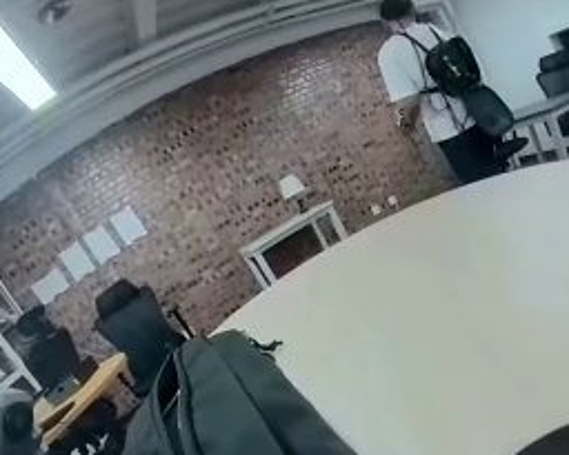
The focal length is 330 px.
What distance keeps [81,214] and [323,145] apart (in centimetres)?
239.5

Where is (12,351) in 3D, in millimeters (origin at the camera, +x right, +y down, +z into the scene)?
(-2109, 786, 2063)

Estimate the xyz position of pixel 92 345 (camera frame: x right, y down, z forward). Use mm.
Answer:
(-1781, 969, 2710)

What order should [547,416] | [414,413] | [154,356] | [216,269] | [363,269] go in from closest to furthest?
[547,416] < [414,413] < [363,269] < [154,356] < [216,269]

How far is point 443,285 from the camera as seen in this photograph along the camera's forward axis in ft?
1.269

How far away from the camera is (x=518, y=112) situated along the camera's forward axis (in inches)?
98.06

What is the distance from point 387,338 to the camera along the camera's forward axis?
0.334 metres

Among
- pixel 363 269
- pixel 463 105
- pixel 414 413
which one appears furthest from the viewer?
pixel 463 105

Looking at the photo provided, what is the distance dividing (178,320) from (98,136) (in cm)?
182.0

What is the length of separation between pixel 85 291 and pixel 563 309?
3266 millimetres

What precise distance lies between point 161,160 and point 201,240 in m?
0.817

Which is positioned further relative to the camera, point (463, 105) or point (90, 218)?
point (90, 218)

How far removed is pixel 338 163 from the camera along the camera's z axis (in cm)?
362.8

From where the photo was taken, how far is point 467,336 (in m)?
0.265

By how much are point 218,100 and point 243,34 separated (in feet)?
2.380

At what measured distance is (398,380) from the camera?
0.255m

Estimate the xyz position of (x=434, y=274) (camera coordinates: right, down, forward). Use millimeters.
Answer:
(206, 56, 436)

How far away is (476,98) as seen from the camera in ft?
5.104

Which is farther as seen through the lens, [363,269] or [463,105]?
[463,105]

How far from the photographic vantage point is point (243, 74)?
342.2 centimetres

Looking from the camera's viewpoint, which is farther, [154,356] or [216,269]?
[216,269]

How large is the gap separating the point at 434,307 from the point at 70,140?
334.6cm

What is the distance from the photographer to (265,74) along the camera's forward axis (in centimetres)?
348.4
